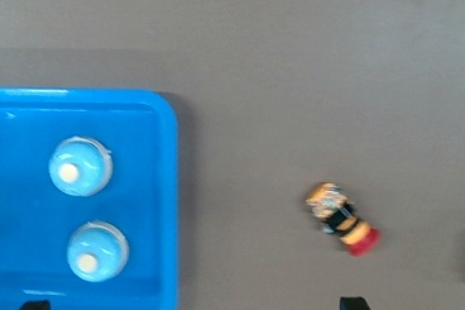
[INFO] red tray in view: no
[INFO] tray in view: yes
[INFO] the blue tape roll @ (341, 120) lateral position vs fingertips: can't see any blue tape roll
